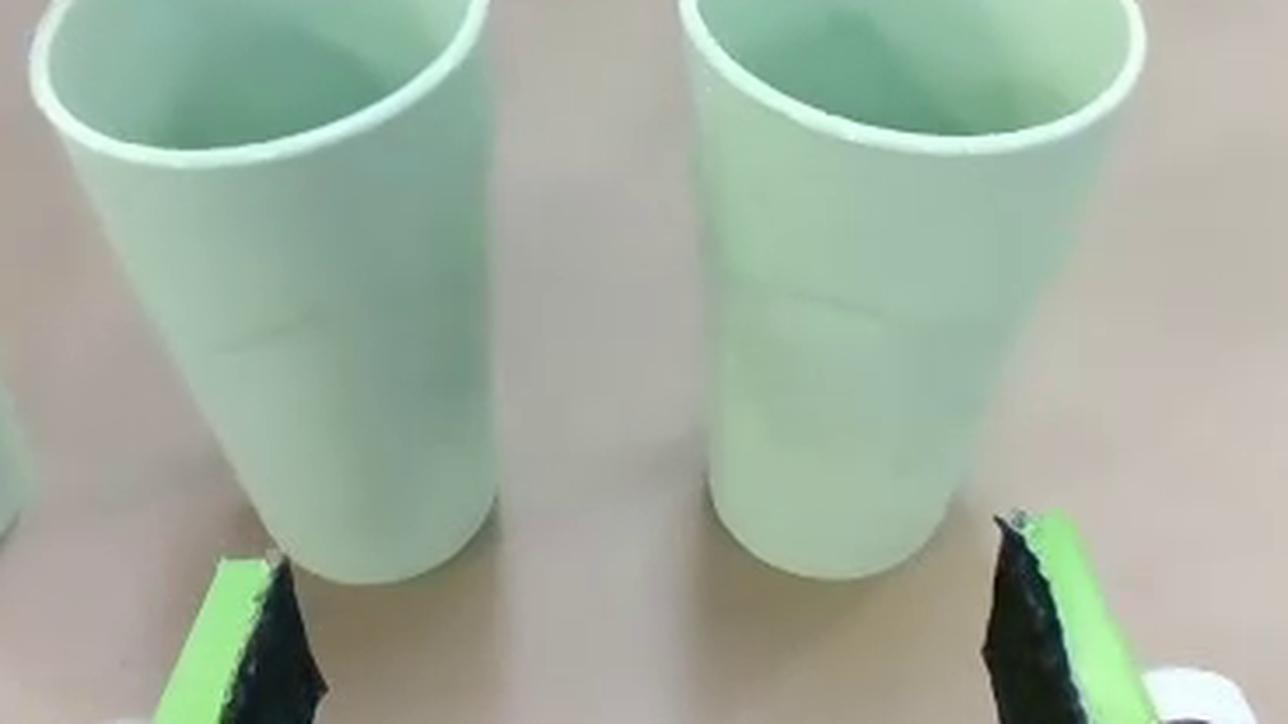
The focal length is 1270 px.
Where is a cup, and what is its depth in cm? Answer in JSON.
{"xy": [915, 57], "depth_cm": 28.1}
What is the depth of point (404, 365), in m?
0.26
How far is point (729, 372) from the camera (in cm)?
27.7
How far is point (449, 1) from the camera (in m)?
0.26
